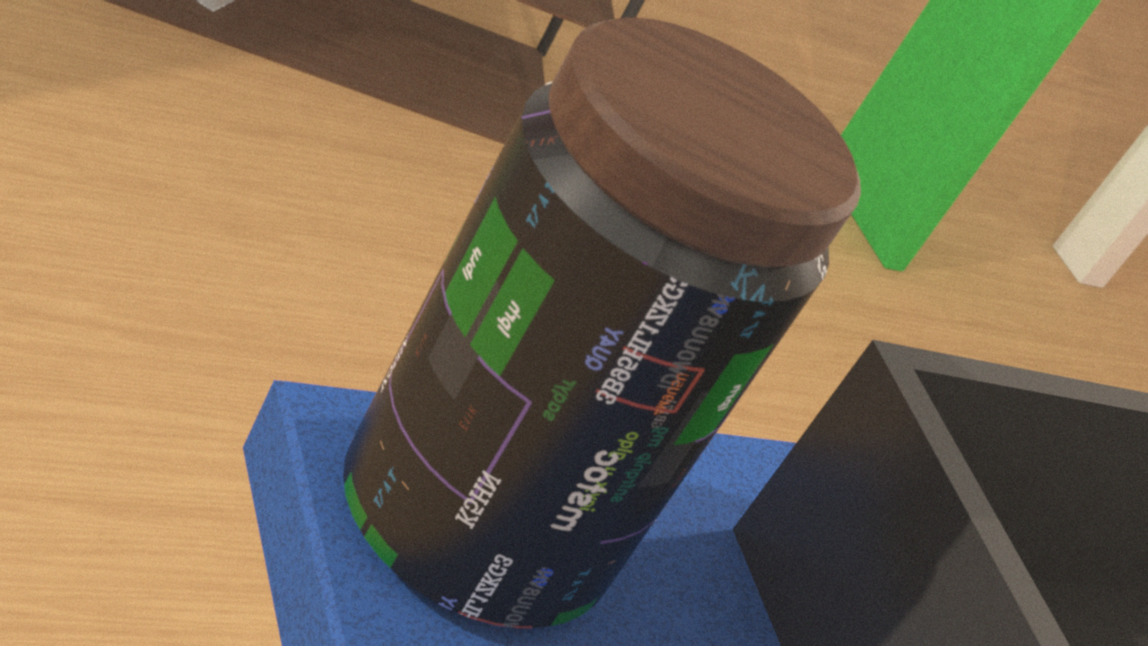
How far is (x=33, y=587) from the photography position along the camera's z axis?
1.438 meters

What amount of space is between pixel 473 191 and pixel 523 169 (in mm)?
1913

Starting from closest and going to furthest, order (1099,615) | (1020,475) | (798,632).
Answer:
1. (798,632)
2. (1020,475)
3. (1099,615)

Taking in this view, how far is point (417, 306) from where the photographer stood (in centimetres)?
198.9

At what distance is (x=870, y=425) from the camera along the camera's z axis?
41.4cm

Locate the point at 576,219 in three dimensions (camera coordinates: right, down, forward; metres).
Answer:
(0.000, -0.021, 0.324)

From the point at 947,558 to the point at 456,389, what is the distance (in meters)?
0.123

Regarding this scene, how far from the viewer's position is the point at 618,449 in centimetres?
35.1

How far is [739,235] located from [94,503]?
4.345 ft

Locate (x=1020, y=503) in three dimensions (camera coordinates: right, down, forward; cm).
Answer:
(12.9, 5.2, 47.2)

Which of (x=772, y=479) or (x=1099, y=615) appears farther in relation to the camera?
(x=1099, y=615)

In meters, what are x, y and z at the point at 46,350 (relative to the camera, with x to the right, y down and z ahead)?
(-0.536, 0.028, 1.659)

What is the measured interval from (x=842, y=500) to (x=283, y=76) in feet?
6.305

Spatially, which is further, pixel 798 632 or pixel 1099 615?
pixel 1099 615

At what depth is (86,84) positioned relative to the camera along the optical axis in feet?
6.652

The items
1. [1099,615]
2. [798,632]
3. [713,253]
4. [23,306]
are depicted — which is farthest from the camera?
[23,306]

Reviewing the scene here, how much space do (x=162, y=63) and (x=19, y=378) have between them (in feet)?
2.149

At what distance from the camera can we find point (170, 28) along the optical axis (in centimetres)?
220.8

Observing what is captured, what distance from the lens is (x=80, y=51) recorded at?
2075mm

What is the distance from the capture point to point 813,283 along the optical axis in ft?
1.127

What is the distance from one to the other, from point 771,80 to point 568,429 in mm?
91

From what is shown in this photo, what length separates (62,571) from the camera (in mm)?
1464
